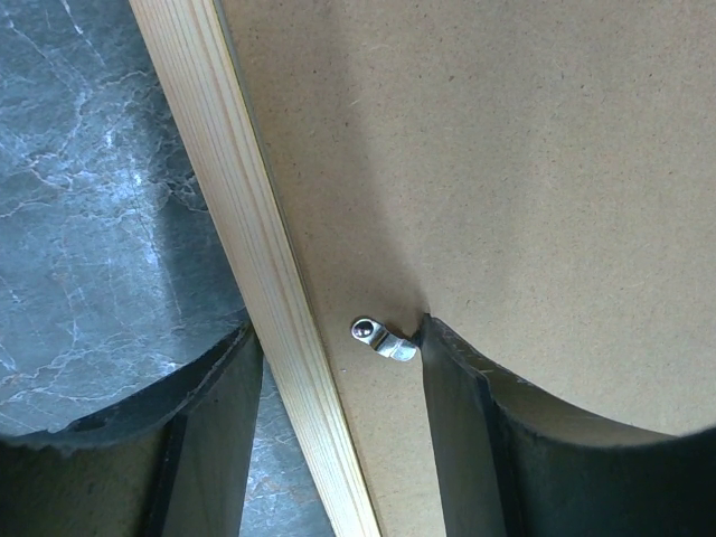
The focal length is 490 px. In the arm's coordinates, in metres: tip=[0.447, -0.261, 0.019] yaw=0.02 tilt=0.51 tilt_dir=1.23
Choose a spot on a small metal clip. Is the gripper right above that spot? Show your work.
Small metal clip: at (369, 330)
Going straight down, the gripper lands at: (341, 326)
Error right in the image ≈ 0.009 m
Error up in the image ≈ -0.002 m
Image right, in the arm's axes = (cos(yaw), sin(yaw)) = (cos(0.02), sin(0.02)) = (1.000, 0.020)
Image up, in the arm's axes = (-sin(yaw), cos(yaw)) = (-0.020, 1.000)
Move = error right · image right + error up · image up = 0.009 · (1.000, 0.020) + (-0.002) · (-0.020, 1.000) = (0.009, -0.002) m
New position = tip + move = (0.447, -0.261) + (0.009, -0.002) = (0.456, -0.263) m
Length of the move = √(0.009² + (-0.002)²) = 0.009 m
Lined up (within 0.02 m)? 0.009 < 0.02, so yes
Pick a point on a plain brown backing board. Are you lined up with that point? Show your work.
Plain brown backing board: at (540, 156)
Going straight down, the gripper lands at: (341, 326)
Error right in the image ≈ 0.057 m
Error up in the image ≈ 0.052 m
Image right, in the arm's axes = (cos(yaw), sin(yaw)) = (cos(0.02), sin(0.02)) = (1.000, 0.020)
Image up, in the arm's axes = (-sin(yaw), cos(yaw)) = (-0.020, 1.000)
Move = error right · image right + error up · image up = 0.057 · (1.000, 0.020) + 0.052 · (-0.020, 1.000) = (0.056, 0.053) m
New position = tip + move = (0.447, -0.261) + (0.056, 0.053) = (0.503, -0.208) m
Length of the move = √(0.056² + 0.053²) = 0.077 m
Lined up (within 0.02 m)? 0.077 ≥ 0.02, so no
